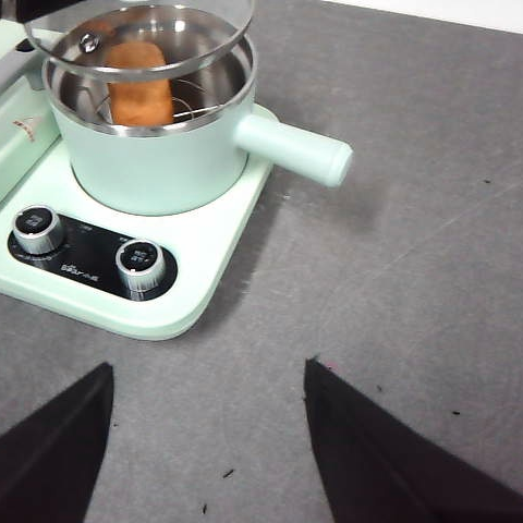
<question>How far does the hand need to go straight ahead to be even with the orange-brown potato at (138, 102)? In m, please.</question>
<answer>About 0.269 m along the axis.</answer>
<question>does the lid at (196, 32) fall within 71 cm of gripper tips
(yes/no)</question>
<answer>Yes</answer>
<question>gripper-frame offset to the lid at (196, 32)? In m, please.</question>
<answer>In the tool frame, the offset from the fingertips to the lid at (196, 32) is 0.009 m to the left, 0.100 m up and 0.337 m forward.</answer>
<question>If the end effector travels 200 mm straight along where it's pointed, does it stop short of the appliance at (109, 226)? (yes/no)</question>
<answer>Yes</answer>
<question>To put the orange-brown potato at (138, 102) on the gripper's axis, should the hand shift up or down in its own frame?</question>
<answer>Go up.</answer>
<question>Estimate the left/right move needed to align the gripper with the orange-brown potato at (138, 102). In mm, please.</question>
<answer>Looks like 50 mm to the left.</answer>
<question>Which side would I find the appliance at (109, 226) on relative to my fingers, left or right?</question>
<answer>left</answer>
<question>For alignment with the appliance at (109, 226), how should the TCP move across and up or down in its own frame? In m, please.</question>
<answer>Move 0.077 m to the left and 0.043 m down.</answer>
